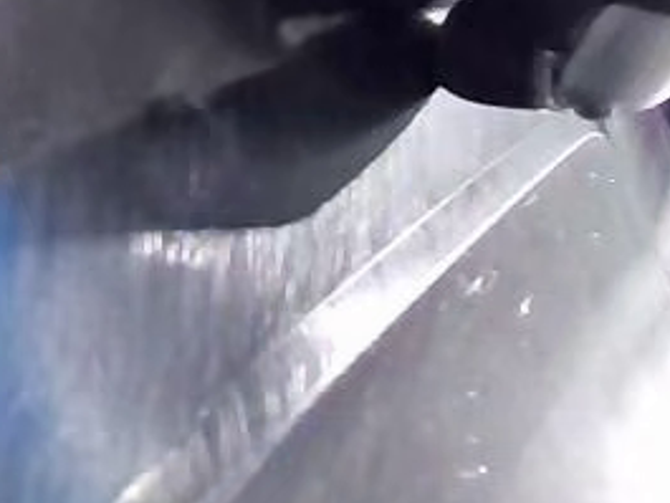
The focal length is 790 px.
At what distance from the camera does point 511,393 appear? 115 mm
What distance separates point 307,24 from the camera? 85 mm
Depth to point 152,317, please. 68 mm
